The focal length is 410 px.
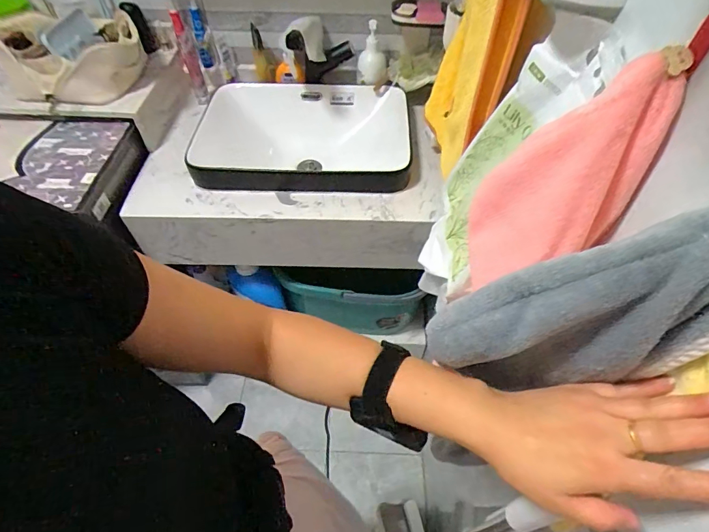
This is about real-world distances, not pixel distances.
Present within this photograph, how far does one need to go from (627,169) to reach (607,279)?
11.6cm

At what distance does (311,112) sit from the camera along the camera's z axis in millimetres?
900

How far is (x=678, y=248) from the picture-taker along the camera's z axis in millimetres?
209

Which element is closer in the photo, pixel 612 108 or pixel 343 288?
pixel 612 108

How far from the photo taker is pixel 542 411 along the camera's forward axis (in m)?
0.289

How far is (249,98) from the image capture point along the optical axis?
0.847m

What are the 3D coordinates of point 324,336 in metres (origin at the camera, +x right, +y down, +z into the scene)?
(-0.026, 0.060, 0.349)

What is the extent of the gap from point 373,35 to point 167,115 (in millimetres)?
455

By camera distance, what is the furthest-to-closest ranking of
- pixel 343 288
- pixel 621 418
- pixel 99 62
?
pixel 343 288, pixel 99 62, pixel 621 418

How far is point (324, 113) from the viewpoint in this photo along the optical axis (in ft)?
2.976

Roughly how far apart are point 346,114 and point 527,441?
2.621 ft

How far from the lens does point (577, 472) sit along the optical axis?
0.263 metres

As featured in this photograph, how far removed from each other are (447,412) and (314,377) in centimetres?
11.0

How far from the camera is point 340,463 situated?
1156mm

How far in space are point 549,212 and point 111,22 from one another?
762 millimetres

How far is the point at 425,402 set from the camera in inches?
11.91

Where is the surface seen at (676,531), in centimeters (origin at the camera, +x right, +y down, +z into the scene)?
(21.6, 17.7, 27.2)

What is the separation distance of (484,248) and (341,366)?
0.188 m

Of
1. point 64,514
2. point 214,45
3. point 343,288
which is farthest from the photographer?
point 343,288

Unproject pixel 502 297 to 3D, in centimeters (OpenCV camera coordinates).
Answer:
(10.0, 2.2, 27.6)

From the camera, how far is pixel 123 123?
2.367ft

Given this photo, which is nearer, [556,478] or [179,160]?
[556,478]

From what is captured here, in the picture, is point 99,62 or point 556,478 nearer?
point 556,478
